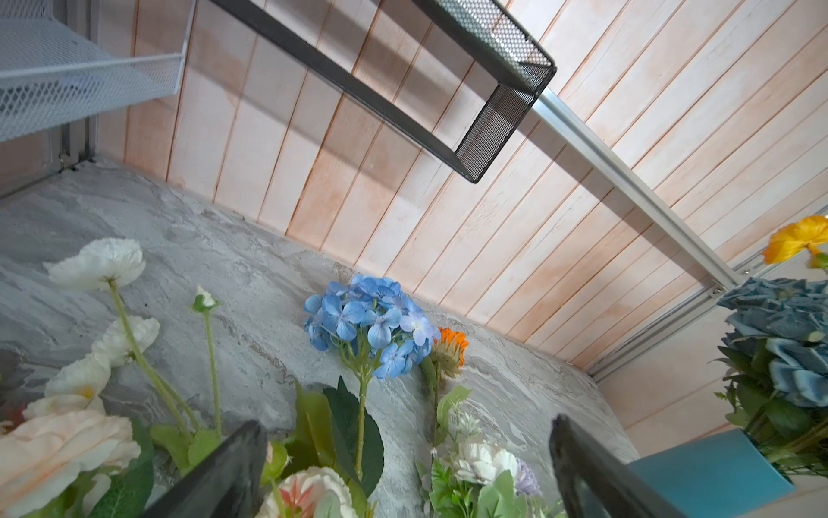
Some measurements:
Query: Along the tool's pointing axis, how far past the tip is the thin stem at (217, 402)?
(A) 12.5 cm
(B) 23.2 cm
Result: (A) 12.5 cm
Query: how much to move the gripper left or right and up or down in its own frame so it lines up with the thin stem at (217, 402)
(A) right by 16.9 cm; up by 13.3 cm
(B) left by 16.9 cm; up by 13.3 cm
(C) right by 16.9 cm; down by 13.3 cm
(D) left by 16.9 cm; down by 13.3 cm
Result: (D) left by 16.9 cm; down by 13.3 cm
